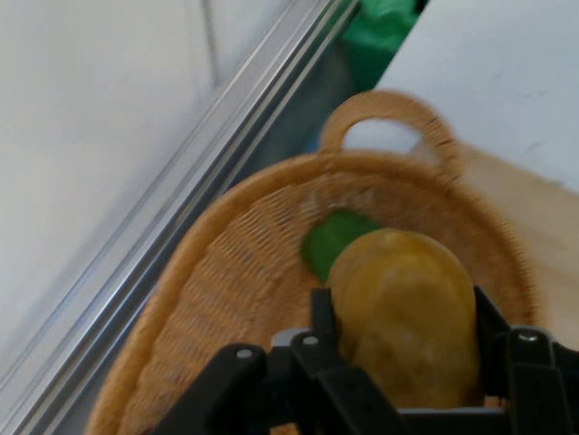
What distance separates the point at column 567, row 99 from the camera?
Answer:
Its depth is about 53.7 cm.
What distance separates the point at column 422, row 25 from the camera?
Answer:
Its depth is about 63.6 cm.
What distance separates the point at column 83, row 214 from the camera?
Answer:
Its depth is about 51.2 cm.
